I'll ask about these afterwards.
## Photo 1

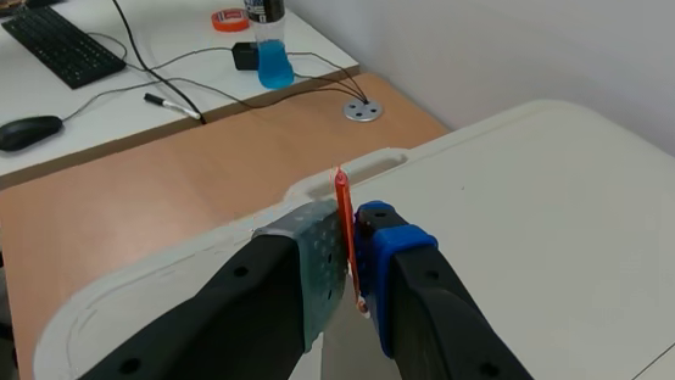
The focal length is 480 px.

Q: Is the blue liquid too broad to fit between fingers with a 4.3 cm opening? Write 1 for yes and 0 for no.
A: 1
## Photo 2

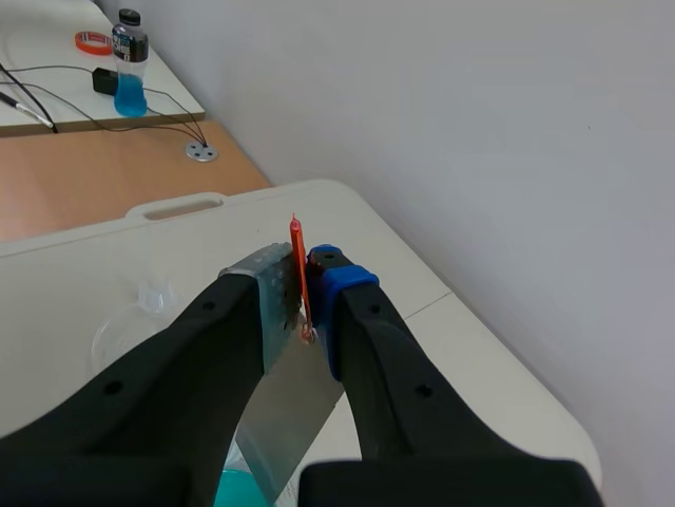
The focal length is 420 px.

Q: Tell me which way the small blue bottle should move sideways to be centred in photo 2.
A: Right.
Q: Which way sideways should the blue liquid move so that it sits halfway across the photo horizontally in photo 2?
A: Right.
